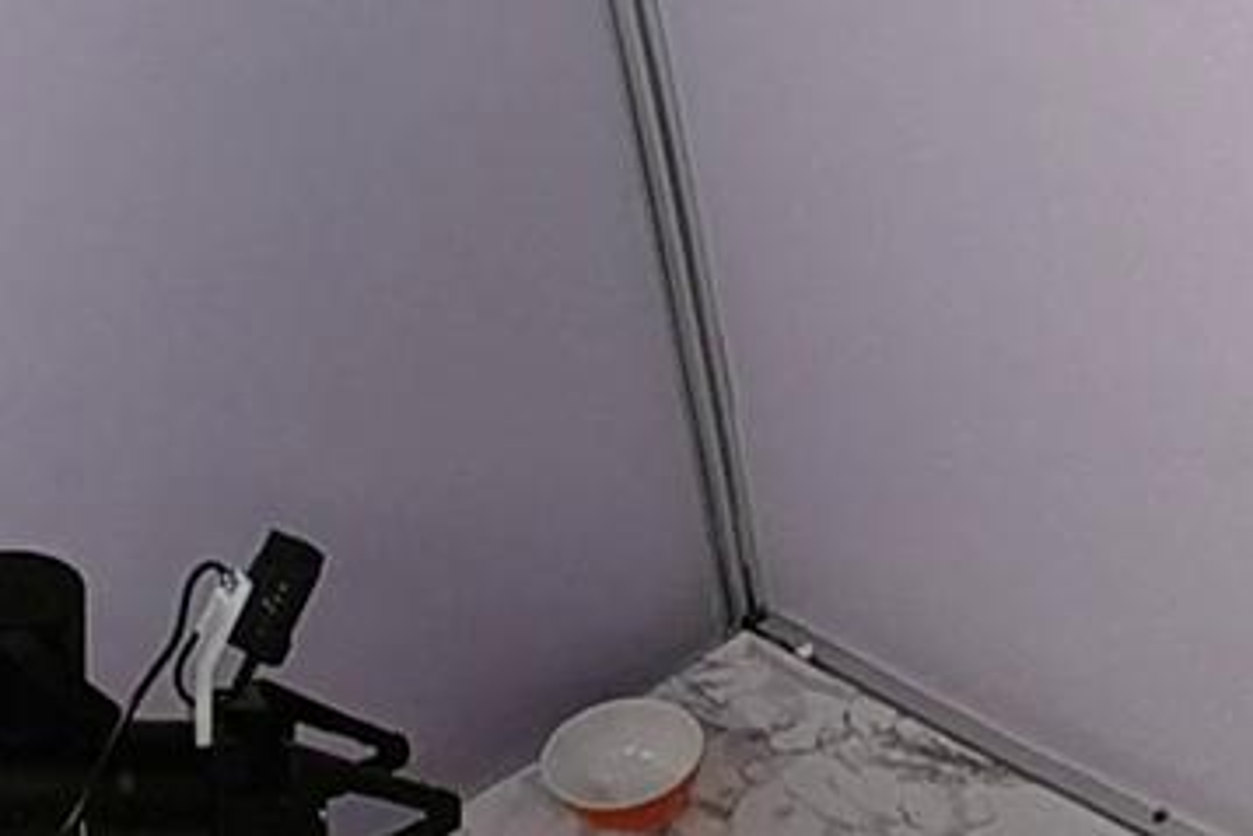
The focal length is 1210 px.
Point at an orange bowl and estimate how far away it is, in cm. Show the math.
Pixel: (624, 764)
Opposite edges: (540, 766), (698, 766)
Apparent size = 698 - 540 = 158 px
Physical size ≈ 11.5 cm
Distance from the camera = focal length · physical size / apparent size = 1210 · 11.5 / 158 = 88.1 cm
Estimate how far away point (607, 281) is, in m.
0.950
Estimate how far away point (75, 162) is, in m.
0.716
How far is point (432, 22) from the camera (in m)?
0.831
